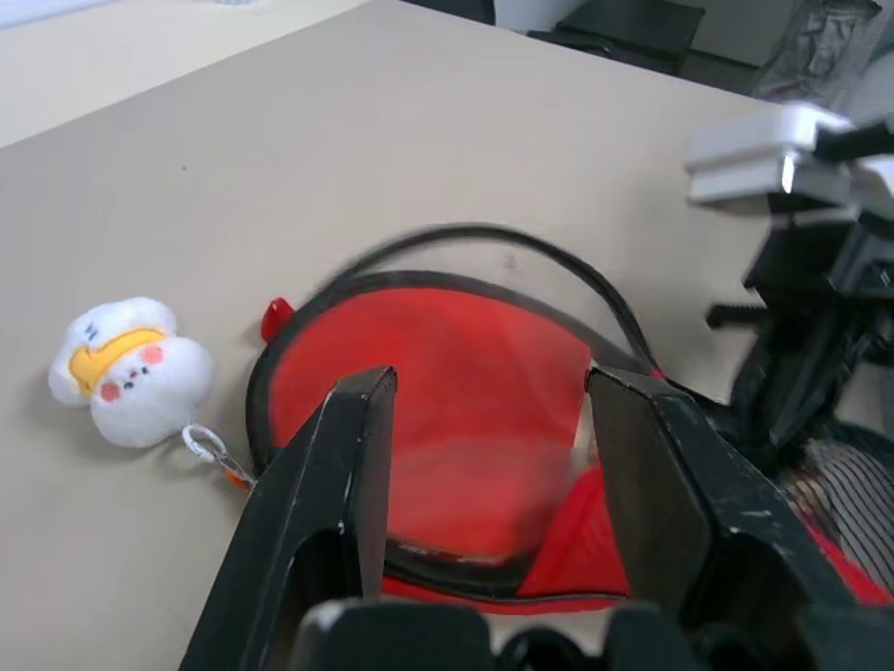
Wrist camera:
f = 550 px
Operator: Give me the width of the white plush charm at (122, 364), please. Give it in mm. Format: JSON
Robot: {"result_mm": 65}
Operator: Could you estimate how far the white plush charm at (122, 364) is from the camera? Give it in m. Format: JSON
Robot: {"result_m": 0.214}
